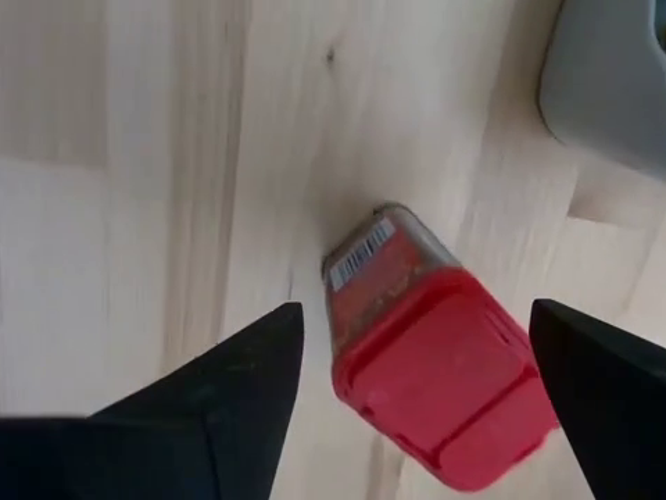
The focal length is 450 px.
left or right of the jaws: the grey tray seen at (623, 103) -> Right, as far as I can tell.
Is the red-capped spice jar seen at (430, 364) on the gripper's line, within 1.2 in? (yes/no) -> yes
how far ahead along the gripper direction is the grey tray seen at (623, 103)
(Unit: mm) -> It's 34 mm.
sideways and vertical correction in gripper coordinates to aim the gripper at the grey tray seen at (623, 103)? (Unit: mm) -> Move 59 mm to the right and 50 mm up.
